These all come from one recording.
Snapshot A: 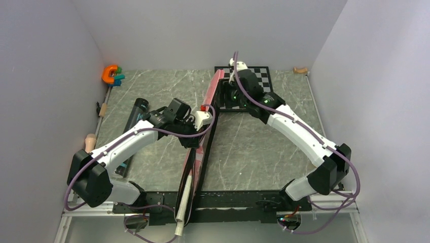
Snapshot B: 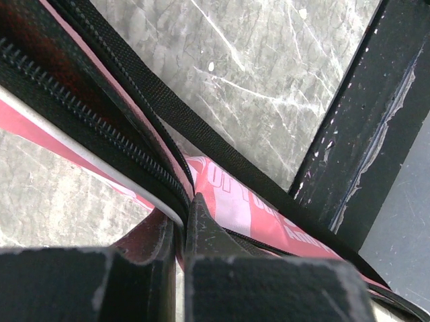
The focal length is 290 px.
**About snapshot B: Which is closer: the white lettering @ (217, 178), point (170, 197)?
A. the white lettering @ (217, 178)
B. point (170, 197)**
B

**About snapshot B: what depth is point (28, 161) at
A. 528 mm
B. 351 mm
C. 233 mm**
C

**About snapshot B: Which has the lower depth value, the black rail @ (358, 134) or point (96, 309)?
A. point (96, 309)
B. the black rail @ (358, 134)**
A

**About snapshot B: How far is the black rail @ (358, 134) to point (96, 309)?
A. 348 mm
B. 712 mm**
A

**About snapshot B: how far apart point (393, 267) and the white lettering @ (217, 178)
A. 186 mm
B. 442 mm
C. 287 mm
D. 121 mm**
C

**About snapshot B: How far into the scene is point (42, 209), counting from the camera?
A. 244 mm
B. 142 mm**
A

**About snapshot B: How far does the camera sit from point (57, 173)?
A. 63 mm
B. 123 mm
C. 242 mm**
C

